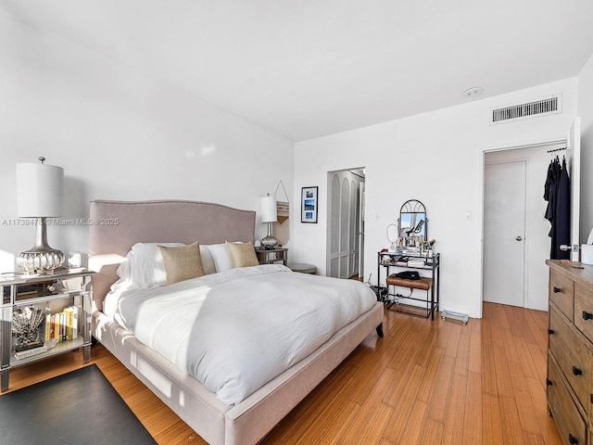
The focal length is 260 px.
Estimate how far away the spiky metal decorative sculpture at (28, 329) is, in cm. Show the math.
Opposite edges: (27, 306), (27, 350)
Real size ~ 32.7 cm
Size in pixels = 350 - 306 = 44 px
Depth = focal length * real size / size in pixels = 260 * 32.7 / 44 = 193.2 cm
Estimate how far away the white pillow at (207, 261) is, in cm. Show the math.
Opposite edges: (203, 244), (210, 274)
Real size ~ 33.6 cm
Size in pixels = sqrt((210 - 203)**2 + (274 - 244)**2) = 31 px
Depth = focal length * real size / size in pixels = 260 * 33.6 / 31 = 281.8 cm
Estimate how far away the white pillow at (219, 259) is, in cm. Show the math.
Opposite edges: (215, 244), (224, 271)
Real size ~ 32.8 cm
Size in pixels = sqrt((224 - 215)**2 + (271 - 244)**2) = 28 px
Depth = focal length * real size / size in pixels = 260 * 32.8 / 28 = 304.6 cm
